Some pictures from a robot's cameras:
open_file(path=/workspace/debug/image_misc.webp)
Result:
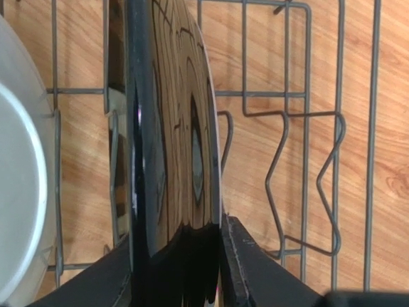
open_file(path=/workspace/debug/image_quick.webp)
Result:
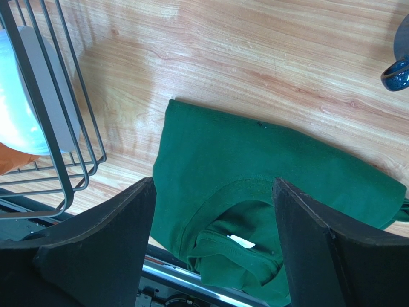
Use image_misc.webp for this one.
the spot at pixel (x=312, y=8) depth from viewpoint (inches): 13.5
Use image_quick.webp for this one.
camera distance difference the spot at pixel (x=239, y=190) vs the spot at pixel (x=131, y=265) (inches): 7.3
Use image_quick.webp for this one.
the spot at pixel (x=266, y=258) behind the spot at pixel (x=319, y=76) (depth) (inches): 1.6
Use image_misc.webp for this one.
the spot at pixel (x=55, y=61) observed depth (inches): 11.7
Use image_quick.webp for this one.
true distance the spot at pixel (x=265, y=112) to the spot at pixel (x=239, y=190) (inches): 3.5
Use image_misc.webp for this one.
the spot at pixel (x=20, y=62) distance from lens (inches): 8.1
